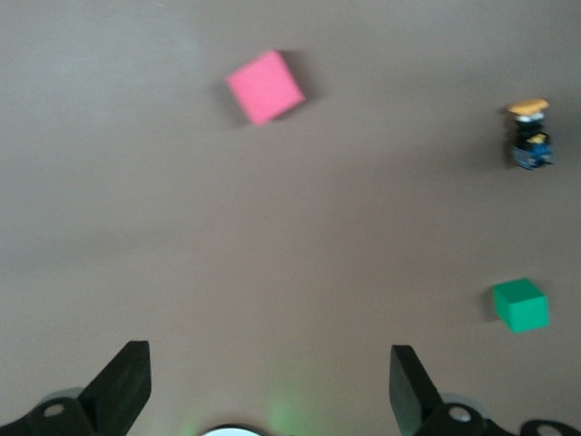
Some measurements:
What is the position of the toy figurine expressed in the camera frame? Axes: x right, y down, z forward. Answer in mm. (284, -72, 486)
